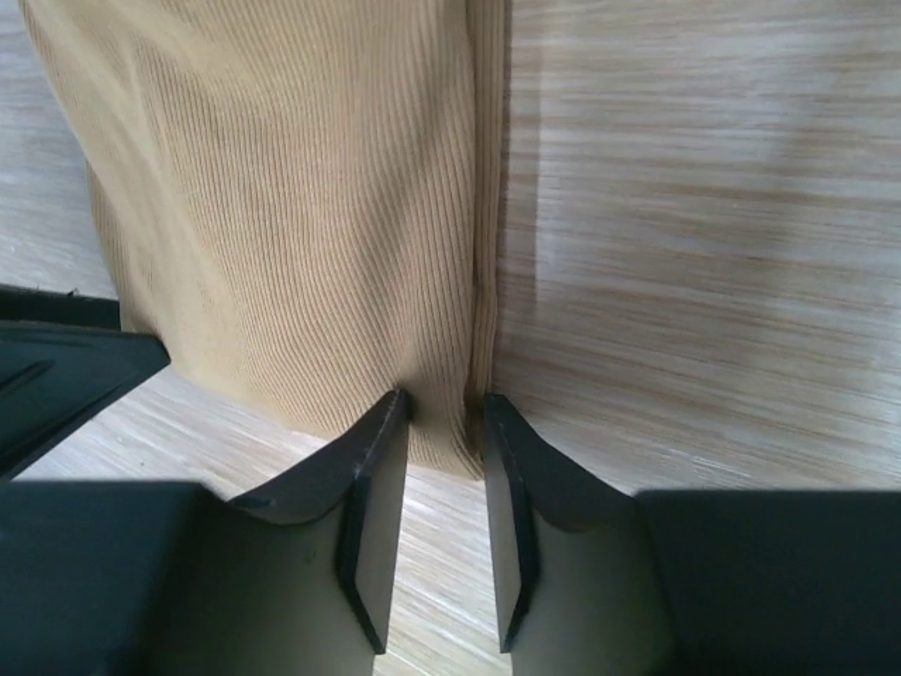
**Question:** How far away along the pointing direction is the tan cloth @ (296, 155) from the gripper fingertips? Roughly is fine.
**Answer:** 39 millimeters

**Question:** Does the tan cloth @ (296, 155) lie left or right of the jaws?
**Answer:** left

